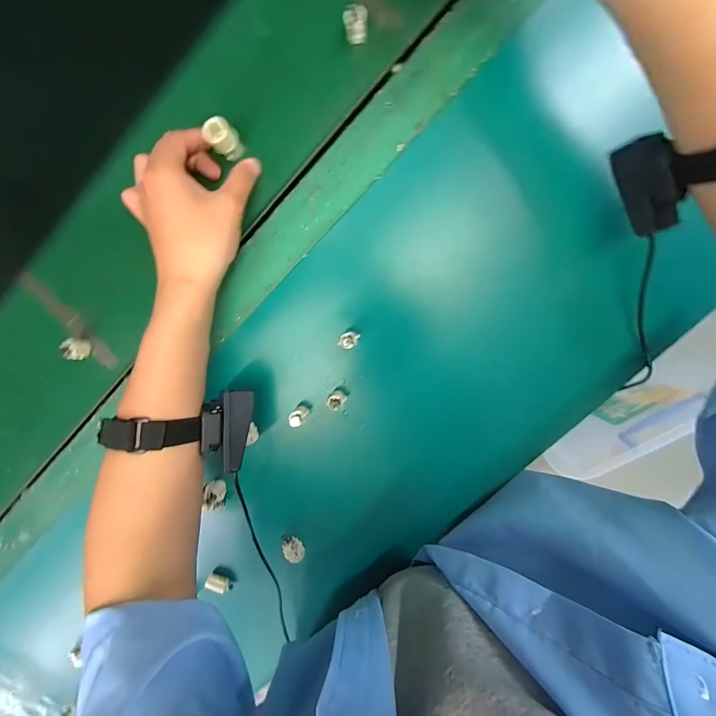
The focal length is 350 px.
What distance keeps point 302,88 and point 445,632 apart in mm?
477

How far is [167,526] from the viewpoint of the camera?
0.27m

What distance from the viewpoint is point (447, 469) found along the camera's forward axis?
0.38 m

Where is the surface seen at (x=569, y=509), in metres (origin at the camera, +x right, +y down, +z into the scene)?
(0.162, 0.116, 0.271)

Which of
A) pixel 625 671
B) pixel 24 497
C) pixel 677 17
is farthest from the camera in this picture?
pixel 24 497

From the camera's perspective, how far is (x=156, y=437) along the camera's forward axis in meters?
0.27

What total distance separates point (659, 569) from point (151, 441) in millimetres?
332

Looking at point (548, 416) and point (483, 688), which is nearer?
point (483, 688)

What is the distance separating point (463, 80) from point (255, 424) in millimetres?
362

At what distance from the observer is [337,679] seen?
0.20 metres

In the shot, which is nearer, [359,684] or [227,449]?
[359,684]

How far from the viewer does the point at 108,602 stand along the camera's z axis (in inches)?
9.50

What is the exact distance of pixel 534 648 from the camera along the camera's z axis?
19.6cm

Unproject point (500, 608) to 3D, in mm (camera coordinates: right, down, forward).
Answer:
(90, 158, 222)

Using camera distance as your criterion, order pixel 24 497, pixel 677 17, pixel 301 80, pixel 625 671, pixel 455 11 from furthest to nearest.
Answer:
pixel 24 497 > pixel 301 80 > pixel 455 11 > pixel 677 17 > pixel 625 671

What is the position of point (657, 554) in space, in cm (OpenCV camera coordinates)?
(16.9, 11.1, 20.0)

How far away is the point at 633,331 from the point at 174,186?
0.41 meters

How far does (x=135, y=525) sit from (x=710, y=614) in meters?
0.34

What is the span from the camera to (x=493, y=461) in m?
0.36

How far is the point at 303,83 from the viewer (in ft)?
1.17

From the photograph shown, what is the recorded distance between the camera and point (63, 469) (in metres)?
0.39

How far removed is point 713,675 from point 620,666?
0.03 metres

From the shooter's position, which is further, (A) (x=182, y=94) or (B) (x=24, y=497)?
(B) (x=24, y=497)
